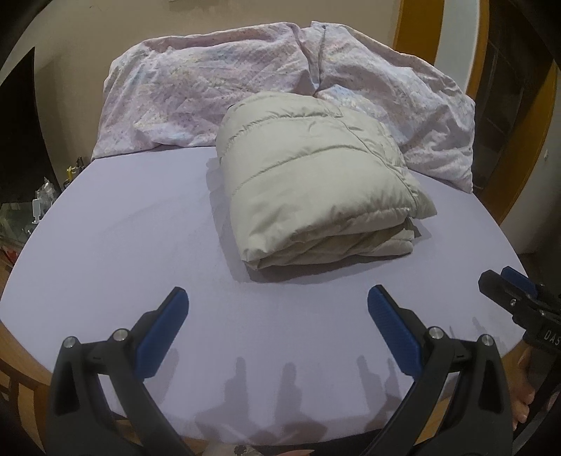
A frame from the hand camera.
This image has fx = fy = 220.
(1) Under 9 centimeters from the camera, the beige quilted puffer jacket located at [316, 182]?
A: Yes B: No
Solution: B
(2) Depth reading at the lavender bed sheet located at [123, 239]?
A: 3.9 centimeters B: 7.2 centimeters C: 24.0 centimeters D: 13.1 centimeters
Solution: C
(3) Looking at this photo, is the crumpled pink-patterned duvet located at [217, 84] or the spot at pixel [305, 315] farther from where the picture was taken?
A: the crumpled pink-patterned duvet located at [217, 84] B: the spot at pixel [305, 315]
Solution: A
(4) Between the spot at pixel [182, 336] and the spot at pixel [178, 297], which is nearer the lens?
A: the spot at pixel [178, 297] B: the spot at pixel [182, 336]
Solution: A
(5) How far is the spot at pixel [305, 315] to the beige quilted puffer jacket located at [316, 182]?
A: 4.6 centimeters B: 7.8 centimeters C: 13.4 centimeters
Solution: C
